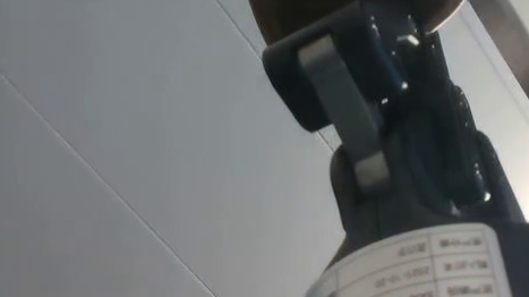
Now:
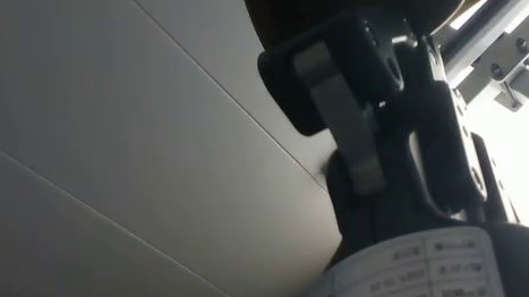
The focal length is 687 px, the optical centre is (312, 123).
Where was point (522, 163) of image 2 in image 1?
out of view
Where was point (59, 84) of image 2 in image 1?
[254, 216]
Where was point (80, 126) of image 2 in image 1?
[266, 260]
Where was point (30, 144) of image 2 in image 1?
[219, 269]
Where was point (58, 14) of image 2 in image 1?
[264, 151]
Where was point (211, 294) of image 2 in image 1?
out of view
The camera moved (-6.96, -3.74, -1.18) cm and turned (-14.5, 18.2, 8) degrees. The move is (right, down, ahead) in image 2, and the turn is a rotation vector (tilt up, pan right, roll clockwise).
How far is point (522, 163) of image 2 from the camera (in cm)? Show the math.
Same point in image 1: out of view, so can't triangulate
Depth ≈ 184.6 cm
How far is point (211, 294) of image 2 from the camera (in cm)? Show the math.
Same point in image 1: out of view, so can't triangulate
Depth ≈ 181.7 cm
